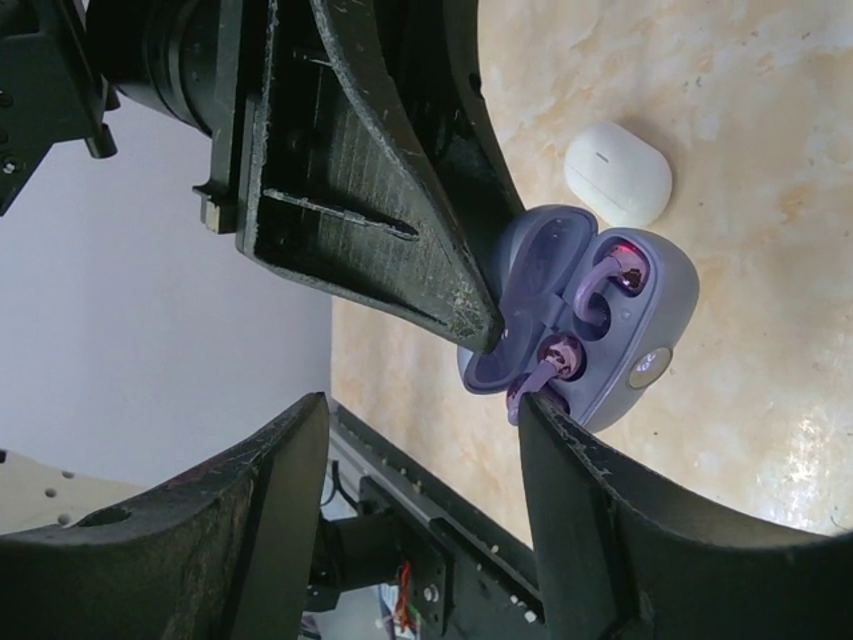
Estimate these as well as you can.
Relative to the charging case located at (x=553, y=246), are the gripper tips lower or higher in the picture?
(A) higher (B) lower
B

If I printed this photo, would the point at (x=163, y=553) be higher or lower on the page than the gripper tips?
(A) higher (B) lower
B

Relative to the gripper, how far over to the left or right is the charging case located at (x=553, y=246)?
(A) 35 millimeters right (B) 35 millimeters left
A

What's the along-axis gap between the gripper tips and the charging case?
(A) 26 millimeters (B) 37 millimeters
B

